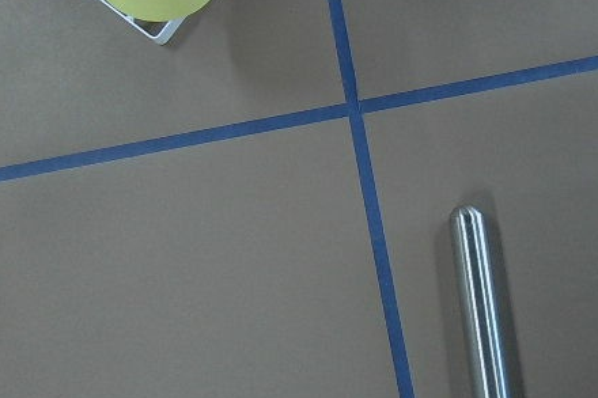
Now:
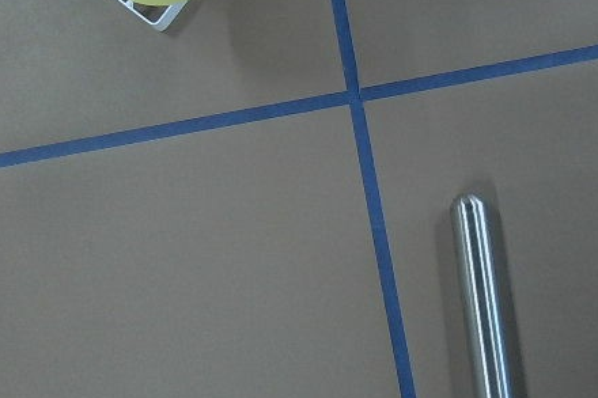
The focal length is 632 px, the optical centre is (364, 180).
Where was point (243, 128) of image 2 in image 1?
[243, 140]
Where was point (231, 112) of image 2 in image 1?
[231, 124]
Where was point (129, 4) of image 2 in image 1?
[130, 19]
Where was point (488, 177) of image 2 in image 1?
[487, 188]
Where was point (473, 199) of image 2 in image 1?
[472, 210]
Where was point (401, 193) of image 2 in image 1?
[400, 205]
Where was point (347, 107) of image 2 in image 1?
[346, 120]
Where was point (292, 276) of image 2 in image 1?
[293, 288]
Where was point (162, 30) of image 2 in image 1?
[162, 44]
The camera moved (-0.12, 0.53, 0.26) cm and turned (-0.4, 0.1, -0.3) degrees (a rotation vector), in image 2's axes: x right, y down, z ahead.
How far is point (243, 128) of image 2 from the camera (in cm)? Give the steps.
Match in image 1: (243, 140)
Lens distortion: small
Without the rotation = (243, 140) rotated by (0.4, -0.1, 0.3) degrees = (242, 135)
Shift in y = 135 − 128 = 7 px, too small to triangulate
Estimated depth ≈ 44.4 cm
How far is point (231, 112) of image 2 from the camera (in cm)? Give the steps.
Match in image 1: (231, 124)
Lens distortion: small
Without the rotation = (231, 124) rotated by (0.4, -0.1, 0.3) degrees = (230, 119)
Shift in y = 119 − 112 = 7 px, too small to triangulate
Estimated depth ≈ 44.6 cm
